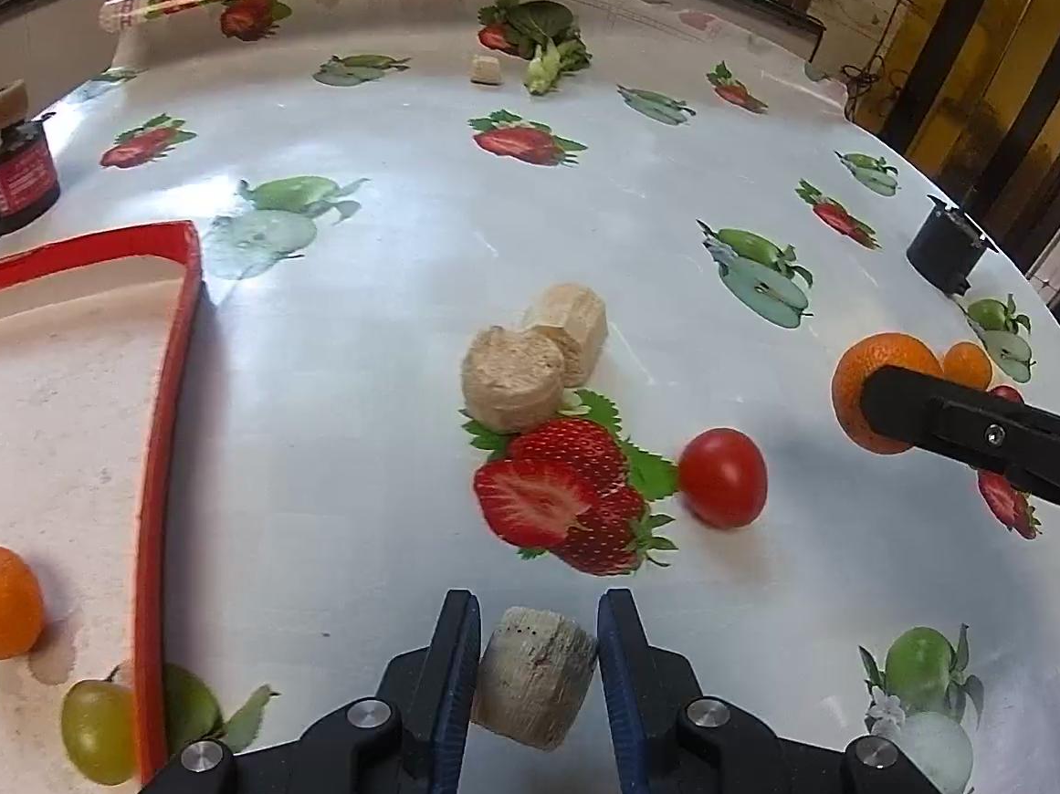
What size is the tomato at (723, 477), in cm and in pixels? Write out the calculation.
Physical size ≈ 3.3 cm
Opposite edges: (723, 428), (723, 527)
Size in pixels = 527 − 428 = 99 px
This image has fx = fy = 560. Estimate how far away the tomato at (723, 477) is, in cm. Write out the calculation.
Distance from the camera = focal length × physical size / size in pixels = 560 × 3.3 / 99 = 18.7 cm
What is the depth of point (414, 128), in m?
0.318
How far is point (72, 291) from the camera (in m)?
0.184
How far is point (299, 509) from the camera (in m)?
0.164
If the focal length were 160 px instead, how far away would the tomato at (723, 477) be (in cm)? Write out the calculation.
Distance from the camera = focal length × physical size / size in pixels = 160 × 3.3 / 99 = 5.3 cm
